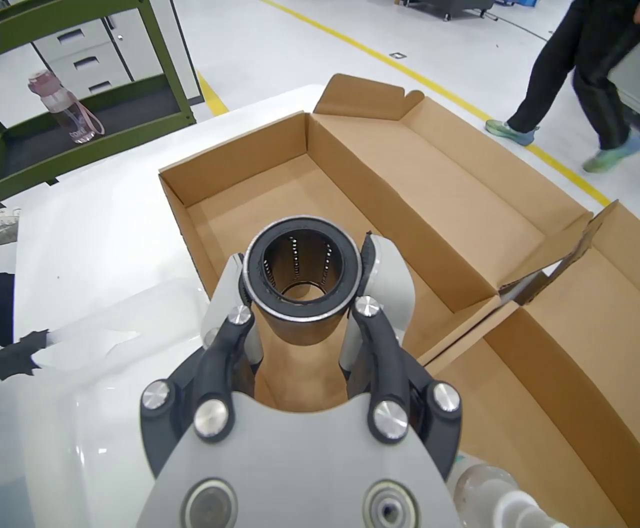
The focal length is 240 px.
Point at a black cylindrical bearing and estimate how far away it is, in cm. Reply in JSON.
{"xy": [305, 321], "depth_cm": 9.6}
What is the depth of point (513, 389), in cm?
21.2
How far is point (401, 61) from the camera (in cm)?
173.6
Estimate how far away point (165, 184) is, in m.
0.283
